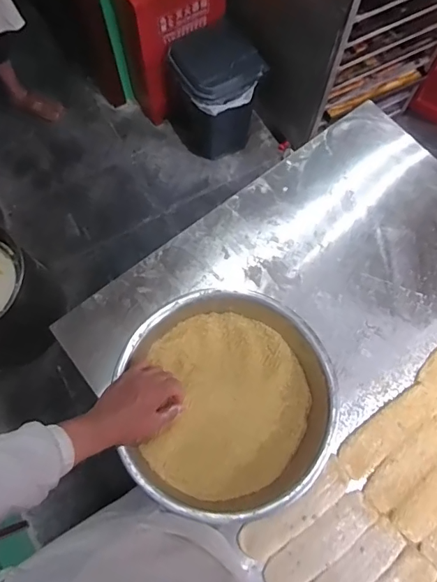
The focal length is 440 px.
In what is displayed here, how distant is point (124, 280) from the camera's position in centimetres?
81.5

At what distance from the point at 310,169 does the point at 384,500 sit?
619 mm

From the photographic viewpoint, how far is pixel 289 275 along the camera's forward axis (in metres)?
0.833

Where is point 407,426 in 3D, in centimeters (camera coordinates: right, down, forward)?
(31.4, 22.5, 73.9)

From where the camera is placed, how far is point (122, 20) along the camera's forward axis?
5.321ft

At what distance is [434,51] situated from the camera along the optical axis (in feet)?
5.112

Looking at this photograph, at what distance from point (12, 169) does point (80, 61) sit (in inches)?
21.44

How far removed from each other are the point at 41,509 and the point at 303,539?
1043 millimetres

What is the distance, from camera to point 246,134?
1891 mm

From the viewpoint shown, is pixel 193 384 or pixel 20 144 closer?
pixel 193 384

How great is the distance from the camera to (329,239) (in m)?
0.850

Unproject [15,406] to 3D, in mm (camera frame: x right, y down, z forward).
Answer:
(-715, 406, 1562)

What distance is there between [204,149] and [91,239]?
586mm

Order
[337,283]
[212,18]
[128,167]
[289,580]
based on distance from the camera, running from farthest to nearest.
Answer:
[128,167], [212,18], [337,283], [289,580]

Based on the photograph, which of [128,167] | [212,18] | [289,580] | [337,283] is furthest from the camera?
[128,167]

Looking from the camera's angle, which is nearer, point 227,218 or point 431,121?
point 227,218

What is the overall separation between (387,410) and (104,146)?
1605 mm

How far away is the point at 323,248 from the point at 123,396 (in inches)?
18.41

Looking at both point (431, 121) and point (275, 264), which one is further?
point (431, 121)

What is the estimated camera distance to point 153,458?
0.660 meters

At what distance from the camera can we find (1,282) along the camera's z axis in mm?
1257

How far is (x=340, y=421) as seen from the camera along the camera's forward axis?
73.7 cm

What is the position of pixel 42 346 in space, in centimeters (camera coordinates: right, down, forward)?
(-62.9, 19.9, 159.1)
